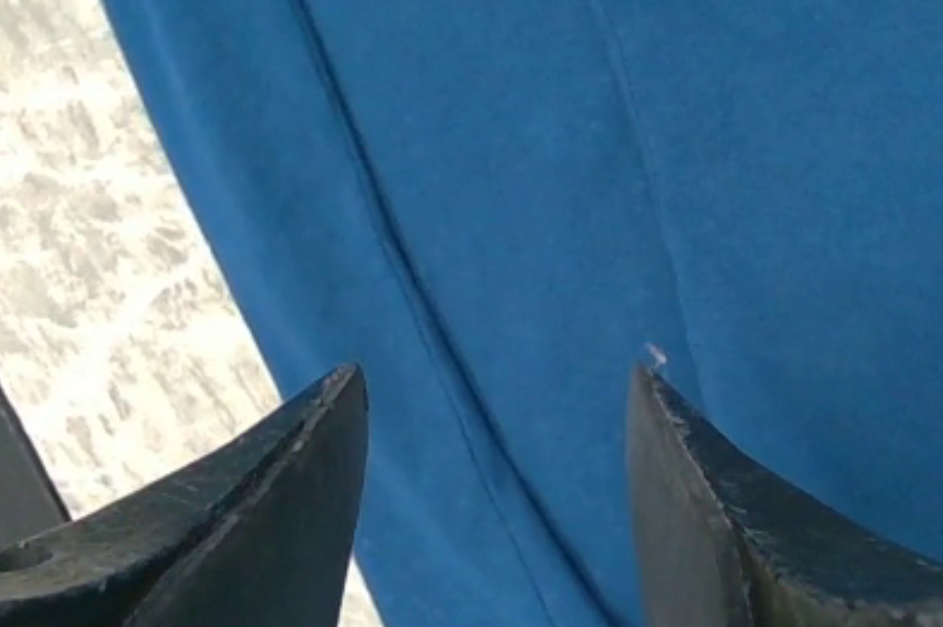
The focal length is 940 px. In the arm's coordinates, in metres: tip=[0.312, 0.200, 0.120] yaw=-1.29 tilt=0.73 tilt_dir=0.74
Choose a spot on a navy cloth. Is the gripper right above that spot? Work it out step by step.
Navy cloth: pixel (750, 87)
Where the gripper would land: (661, 260)
Offset right in the picture ≈ 0.021 m
Offset up in the picture ≈ 0.044 m
Picture right, in the arm's axes = (cos(yaw), sin(yaw)) = (cos(-1.29), sin(-1.29)) = (0.277, -0.961)
Picture up, in the arm's axes = (-sin(yaw), cos(yaw)) = (0.961, 0.277)
Move = offset right * picture right + offset up * picture up = 0.021 * (0.277, -0.961) + 0.044 * (0.961, 0.277) = (0.048, -0.008) m
Goal = tip + move = (0.312, 0.200) + (0.048, -0.008) = (0.360, 0.192) m
Distance to move = sqrt(0.048^2 + (-0.008)^2) = 0.049 m
Lined up (within 0.02 m)? 0.049 >= 0.02, so no
